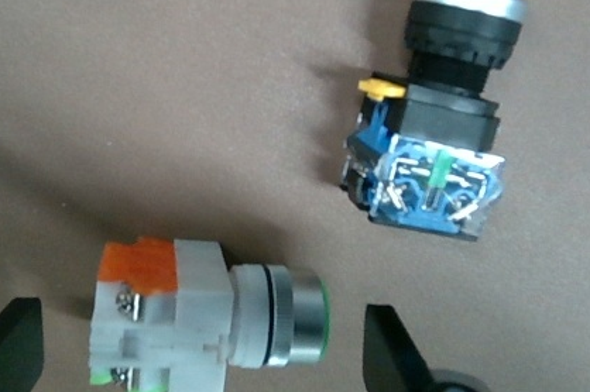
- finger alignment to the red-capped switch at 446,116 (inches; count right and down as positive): 3, -3
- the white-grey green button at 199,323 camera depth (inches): 5
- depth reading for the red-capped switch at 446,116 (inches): 6
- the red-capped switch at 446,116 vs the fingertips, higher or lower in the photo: higher
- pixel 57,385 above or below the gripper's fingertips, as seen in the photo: below
